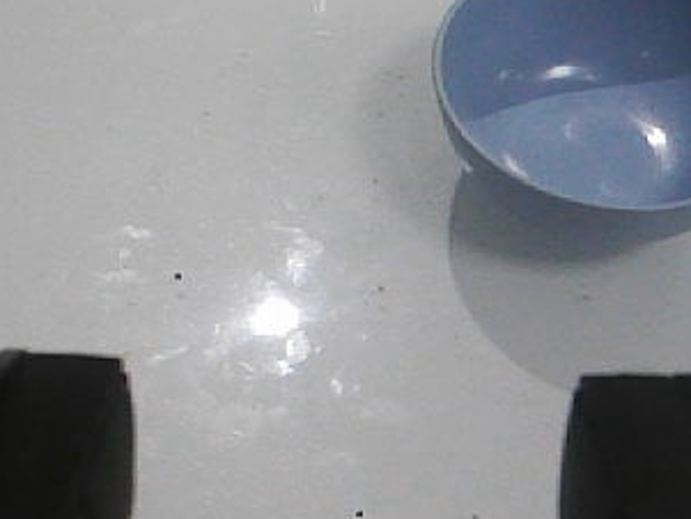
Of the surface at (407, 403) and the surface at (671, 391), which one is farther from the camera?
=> the surface at (407, 403)
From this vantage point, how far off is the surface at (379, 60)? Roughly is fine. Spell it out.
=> fifty centimetres
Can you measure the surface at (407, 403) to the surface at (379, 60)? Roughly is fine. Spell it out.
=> seventeen centimetres
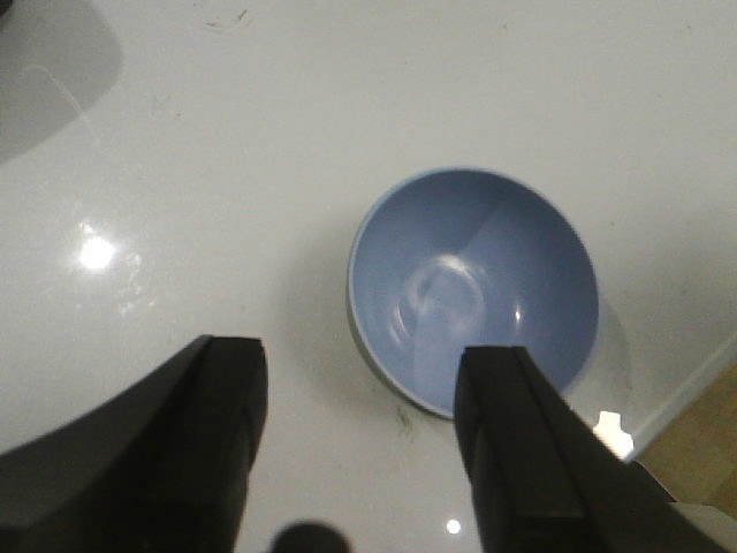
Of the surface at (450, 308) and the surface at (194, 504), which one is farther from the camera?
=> the surface at (450, 308)
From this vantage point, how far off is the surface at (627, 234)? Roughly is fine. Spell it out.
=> thirty-seven centimetres
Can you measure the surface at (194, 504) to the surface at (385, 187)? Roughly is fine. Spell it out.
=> thirty-one centimetres
